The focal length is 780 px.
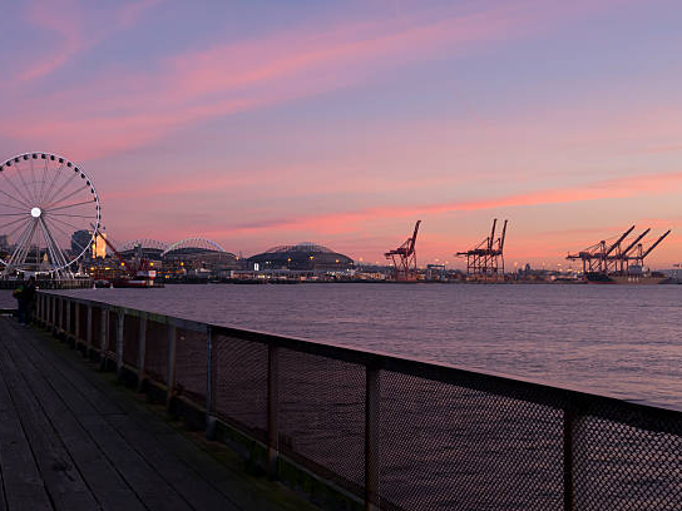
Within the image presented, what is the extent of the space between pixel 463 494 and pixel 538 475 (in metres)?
0.68

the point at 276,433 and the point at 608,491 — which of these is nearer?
the point at 608,491

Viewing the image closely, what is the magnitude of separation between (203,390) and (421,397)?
4365 mm

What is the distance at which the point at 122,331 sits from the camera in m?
12.3

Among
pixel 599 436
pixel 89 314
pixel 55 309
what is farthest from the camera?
pixel 55 309

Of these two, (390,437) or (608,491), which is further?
(390,437)

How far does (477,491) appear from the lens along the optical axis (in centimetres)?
452

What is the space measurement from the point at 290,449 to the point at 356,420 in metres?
1.23

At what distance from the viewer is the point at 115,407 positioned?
395 inches

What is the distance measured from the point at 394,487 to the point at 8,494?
3.05 metres

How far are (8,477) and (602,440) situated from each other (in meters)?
5.02

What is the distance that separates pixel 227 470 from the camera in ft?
22.7

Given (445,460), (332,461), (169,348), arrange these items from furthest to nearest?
(169,348) > (332,461) > (445,460)

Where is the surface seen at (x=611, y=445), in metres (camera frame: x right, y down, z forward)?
(1.24, 0.87, 3.60)

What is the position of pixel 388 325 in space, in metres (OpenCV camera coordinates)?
(3.69, 5.47, 61.61)

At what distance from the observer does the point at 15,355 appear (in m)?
16.7

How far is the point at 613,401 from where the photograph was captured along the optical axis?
347 centimetres

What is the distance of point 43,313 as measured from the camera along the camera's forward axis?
25.9 m

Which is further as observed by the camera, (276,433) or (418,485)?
(276,433)

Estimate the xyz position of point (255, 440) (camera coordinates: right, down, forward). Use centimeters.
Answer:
(-77, 166, 702)

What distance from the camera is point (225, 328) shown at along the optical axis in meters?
7.82

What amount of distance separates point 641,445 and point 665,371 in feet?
104

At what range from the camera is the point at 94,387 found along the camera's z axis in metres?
11.8
